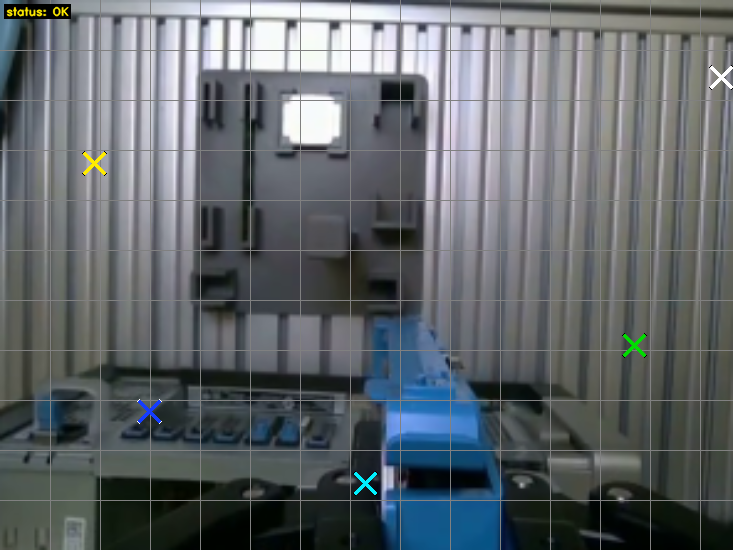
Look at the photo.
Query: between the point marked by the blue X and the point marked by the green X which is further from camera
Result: Looks like the point marked by the green X.
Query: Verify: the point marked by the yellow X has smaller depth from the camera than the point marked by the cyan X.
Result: no
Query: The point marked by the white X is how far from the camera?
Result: Somewhere near 501 mm.
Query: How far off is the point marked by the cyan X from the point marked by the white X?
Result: Straight line: 554 mm.
